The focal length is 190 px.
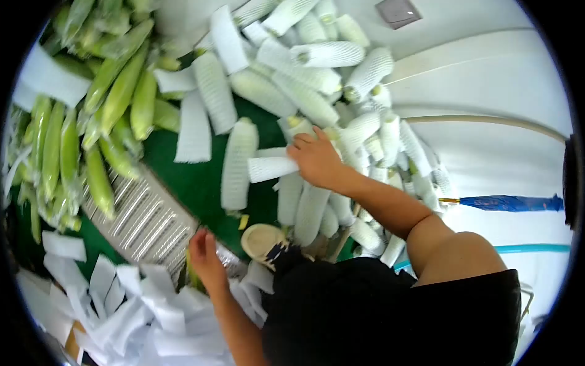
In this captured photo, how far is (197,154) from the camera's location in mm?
351

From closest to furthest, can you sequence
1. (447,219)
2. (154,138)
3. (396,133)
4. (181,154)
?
(181,154) < (154,138) < (396,133) < (447,219)

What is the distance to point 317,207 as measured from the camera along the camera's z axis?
1.598 feet

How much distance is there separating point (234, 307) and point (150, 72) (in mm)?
504

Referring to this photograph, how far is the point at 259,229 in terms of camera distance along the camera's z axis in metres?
0.47

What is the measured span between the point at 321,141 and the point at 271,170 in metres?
0.12

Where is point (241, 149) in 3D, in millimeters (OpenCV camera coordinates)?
(-118, -77, 427)

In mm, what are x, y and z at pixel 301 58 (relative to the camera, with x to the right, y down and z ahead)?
(19, -263, 337)

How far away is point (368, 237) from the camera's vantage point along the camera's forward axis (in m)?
0.63

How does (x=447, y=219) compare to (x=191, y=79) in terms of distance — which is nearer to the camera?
(x=191, y=79)

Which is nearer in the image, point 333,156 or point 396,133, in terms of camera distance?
point 333,156

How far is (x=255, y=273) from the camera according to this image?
0.46 m

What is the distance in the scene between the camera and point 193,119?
1.176ft

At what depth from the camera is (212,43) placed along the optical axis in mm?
351

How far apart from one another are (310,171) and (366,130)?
0.22 meters

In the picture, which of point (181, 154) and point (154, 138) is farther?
point (154, 138)

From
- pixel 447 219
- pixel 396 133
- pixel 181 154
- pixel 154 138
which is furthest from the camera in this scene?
pixel 447 219

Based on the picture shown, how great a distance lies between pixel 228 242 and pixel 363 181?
37.5 cm

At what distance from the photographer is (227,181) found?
42.9 cm

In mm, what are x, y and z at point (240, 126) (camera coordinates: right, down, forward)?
(-123, -134, 424)

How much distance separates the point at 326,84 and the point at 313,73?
4.2 cm

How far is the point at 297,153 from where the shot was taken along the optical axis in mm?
398

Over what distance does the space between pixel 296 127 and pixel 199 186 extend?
0.959 ft
